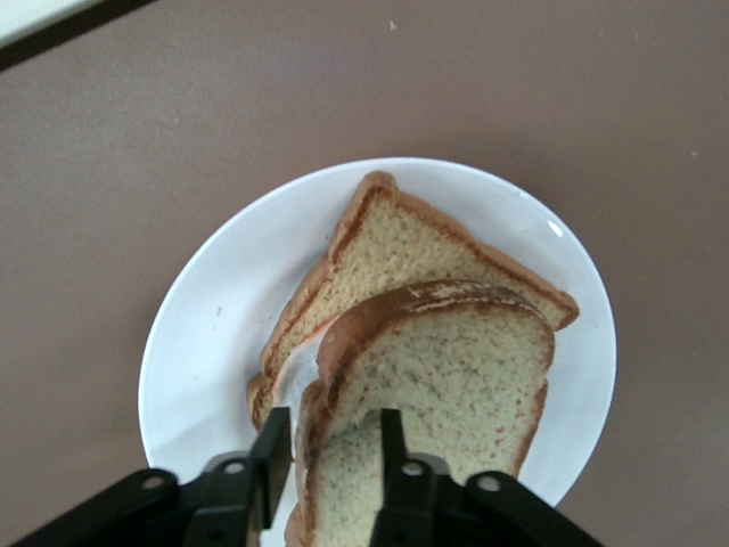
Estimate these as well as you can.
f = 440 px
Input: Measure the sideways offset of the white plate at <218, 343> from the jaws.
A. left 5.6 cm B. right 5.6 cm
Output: A
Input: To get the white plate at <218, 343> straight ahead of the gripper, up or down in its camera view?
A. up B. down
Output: A
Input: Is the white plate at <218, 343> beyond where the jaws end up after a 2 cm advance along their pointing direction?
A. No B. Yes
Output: B
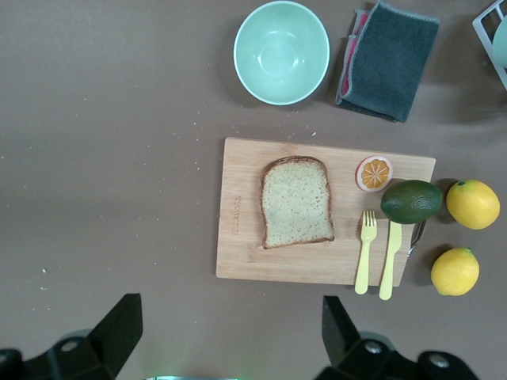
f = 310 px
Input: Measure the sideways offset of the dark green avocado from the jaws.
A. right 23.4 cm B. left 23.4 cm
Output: A
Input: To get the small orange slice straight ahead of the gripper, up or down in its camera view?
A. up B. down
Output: A
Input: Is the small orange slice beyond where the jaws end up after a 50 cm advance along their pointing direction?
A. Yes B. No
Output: B
